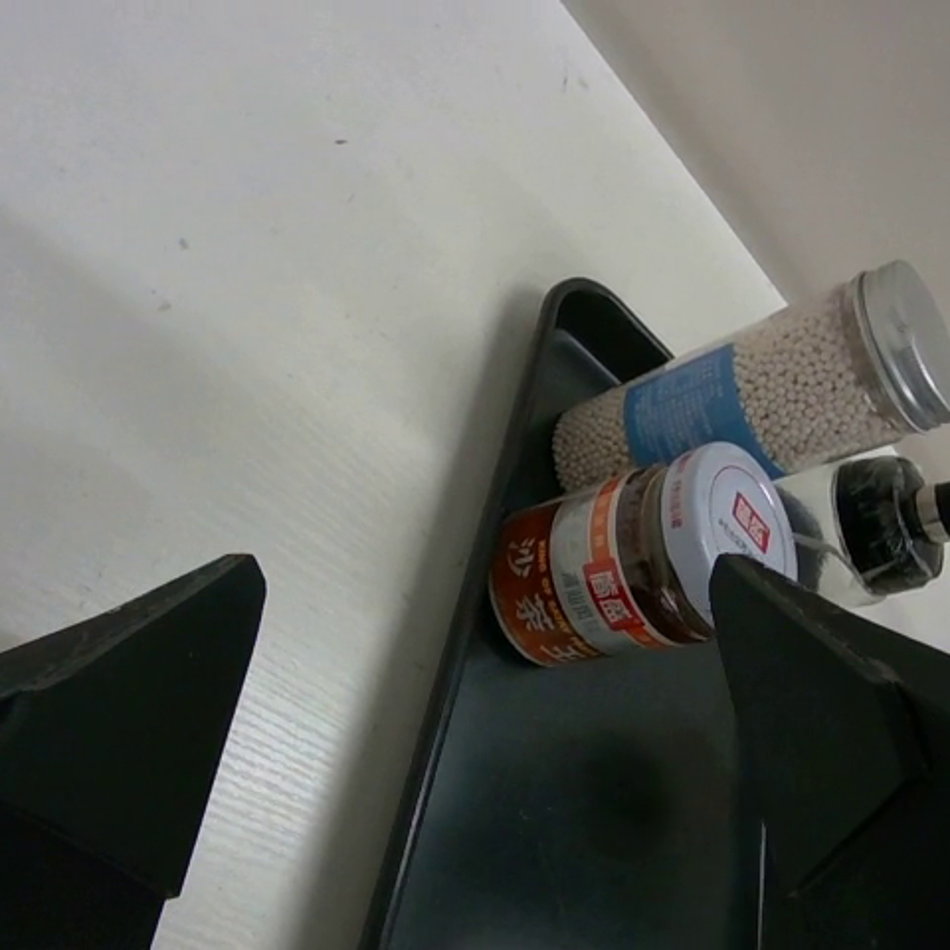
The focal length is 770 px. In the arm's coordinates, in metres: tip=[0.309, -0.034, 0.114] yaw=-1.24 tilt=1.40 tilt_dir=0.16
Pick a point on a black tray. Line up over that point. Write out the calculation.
Black tray: at (572, 816)
Where the gripper would land: (234, 658)
Error right in the picture ~ 0.140 m
Error up in the picture ~ -0.036 m
Picture right, in the arm's axes = (cos(yaw), sin(yaw)) = (cos(-1.24), sin(-1.24)) = (0.325, -0.946)
Picture up, in the arm's axes = (-sin(yaw), cos(yaw)) = (0.946, 0.325)
Move = error right * picture right + error up * picture up = 0.140 * (0.325, -0.946) + (-0.036) * (0.946, 0.325) = (0.011, -0.144) m
New position = tip + move = (0.309, -0.034) + (0.011, -0.144) = (0.320, -0.178) m
Distance to move = sqrt(0.011**2 + (-0.144)**2) = 0.144 m
Lined up before moving (within 0.02 m)? 0.144 >= 0.02, so no
